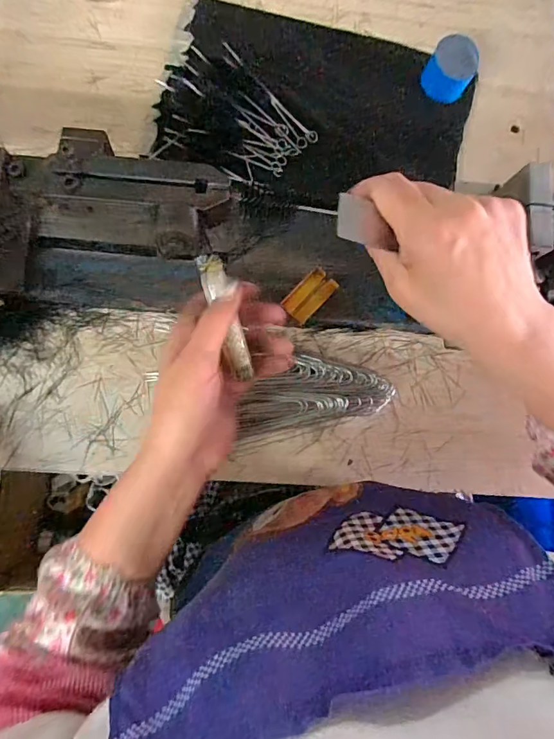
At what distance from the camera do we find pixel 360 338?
0.458 meters

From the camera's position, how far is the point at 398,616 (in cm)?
21.1

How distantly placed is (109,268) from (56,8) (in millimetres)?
293

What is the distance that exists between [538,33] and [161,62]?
1.388 feet

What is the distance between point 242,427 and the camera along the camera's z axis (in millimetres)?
430

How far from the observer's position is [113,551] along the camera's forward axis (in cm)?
29.0

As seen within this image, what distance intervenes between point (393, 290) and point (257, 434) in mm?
214

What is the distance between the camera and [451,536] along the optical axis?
27.0 centimetres

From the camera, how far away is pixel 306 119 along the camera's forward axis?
461 millimetres

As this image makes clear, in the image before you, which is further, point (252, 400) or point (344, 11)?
point (344, 11)

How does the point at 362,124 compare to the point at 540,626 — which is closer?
the point at 540,626

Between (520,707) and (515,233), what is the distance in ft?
0.741

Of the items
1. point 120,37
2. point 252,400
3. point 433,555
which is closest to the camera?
point 433,555

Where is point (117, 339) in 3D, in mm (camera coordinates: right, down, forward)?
(-157, -29, 435)

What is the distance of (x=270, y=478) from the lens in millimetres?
427

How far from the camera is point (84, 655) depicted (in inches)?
10.93

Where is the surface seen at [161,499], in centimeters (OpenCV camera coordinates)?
(-7.7, 8.7, 29.3)

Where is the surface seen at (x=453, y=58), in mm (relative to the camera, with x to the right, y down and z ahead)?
(175, -307, 436)

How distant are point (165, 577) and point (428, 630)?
13.54 inches

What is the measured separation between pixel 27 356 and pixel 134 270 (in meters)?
0.136

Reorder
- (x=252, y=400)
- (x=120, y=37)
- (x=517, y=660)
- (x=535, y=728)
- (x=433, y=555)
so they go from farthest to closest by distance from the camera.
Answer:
(x=120, y=37)
(x=252, y=400)
(x=433, y=555)
(x=517, y=660)
(x=535, y=728)

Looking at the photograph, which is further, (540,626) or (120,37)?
(120,37)

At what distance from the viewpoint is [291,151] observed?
454 millimetres
